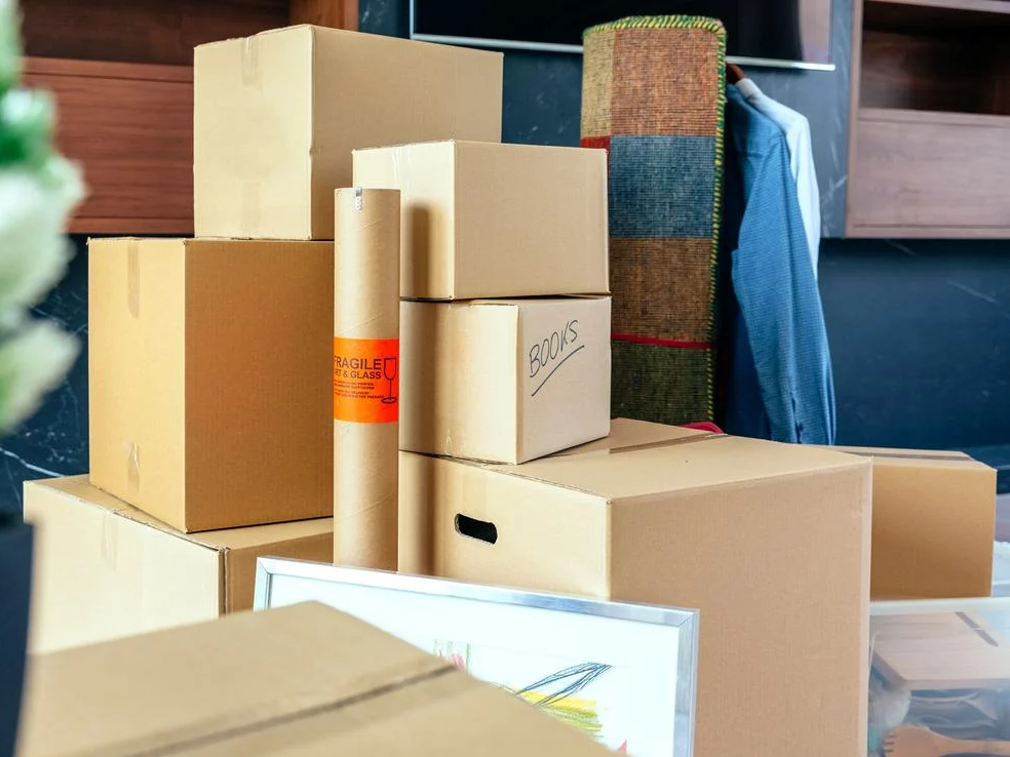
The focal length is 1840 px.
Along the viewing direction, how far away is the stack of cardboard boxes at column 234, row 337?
2978 mm
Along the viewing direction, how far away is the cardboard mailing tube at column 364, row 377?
2820 mm
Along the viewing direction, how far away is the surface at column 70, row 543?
3275 mm
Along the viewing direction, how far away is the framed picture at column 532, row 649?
2637 mm
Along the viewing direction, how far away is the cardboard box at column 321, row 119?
3109 mm
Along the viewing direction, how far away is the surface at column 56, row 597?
3292 mm
